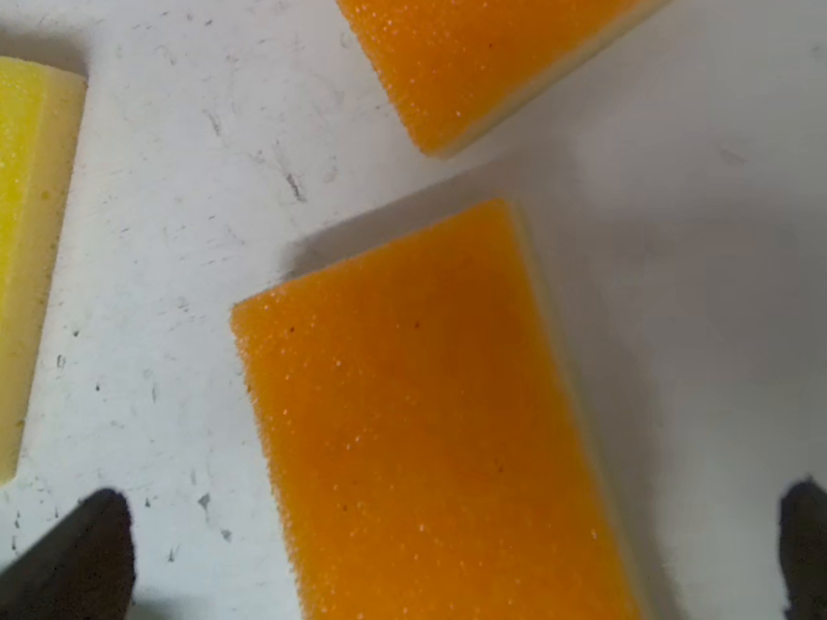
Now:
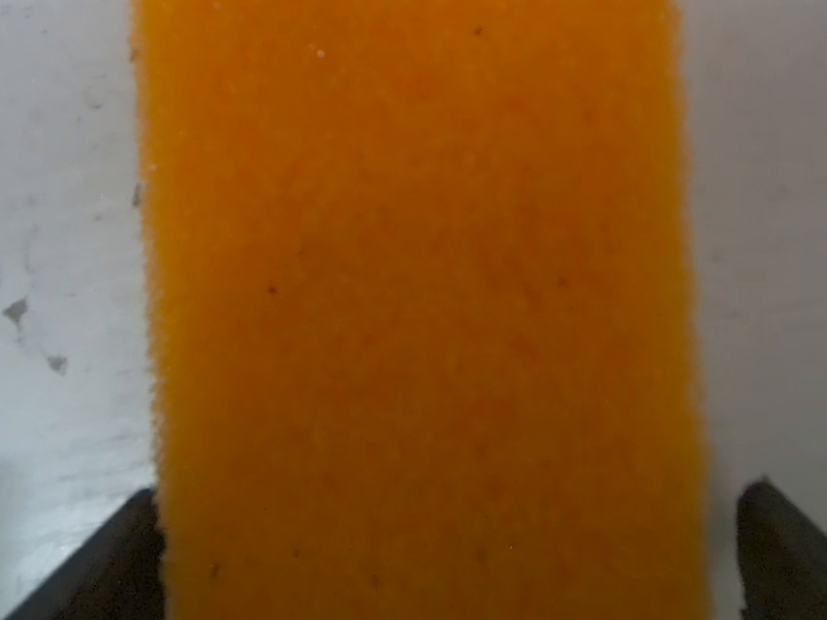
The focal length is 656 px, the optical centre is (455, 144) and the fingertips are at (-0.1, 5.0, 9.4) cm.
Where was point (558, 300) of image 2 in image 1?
[501, 481]
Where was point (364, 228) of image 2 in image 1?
[382, 459]
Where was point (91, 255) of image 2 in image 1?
[241, 466]
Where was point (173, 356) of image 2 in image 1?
[301, 560]
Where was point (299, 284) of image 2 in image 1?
[357, 501]
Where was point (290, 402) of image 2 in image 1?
[366, 577]
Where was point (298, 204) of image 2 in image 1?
[345, 453]
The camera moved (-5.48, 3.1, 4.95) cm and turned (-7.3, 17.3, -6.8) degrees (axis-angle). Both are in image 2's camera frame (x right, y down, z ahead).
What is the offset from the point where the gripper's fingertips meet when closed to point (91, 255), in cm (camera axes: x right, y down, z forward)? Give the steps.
Same point in image 1: (241, 466)
Lens distortion: small
Corrected for the turn = (241, 466) rotated by (7.3, -17.3, 6.8) degrees = (-29, 369)
Parallax in x = -29 - 91 = -120 px
Pixels from centre = -29 - 455 = -484 px
Depth = (focal length * move right - pixels from centre * move ahead) / parallax = (656 * (-5.48) - (-484) * 4.95) / (-120) = (-3594.88 - (-2395.8)) / (-120) = -1199.08 / (-120) = 10.0 cm
Right of the camera = (x - centre x) * depth / focal length = (91 - 455) * 10.0 / 656 = -5.5 cm
Down from the camera = (y - centre y) * depth / focal length = (255 - 144) * 10.0 / 656 = 1.7 cm
From the fingertips = (right, down, depth) - fingertips = (-5.5, 1.7, 10.0) - (-0.1, 5.0, 9.4) = (-5.4, -3.3, 0.6) cm
Between the fingers? no
